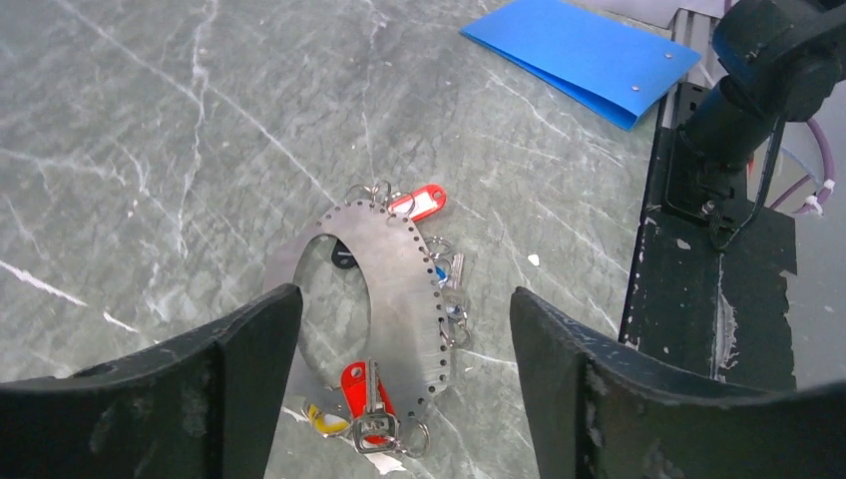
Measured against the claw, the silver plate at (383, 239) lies left.
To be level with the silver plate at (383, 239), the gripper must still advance 12 cm.
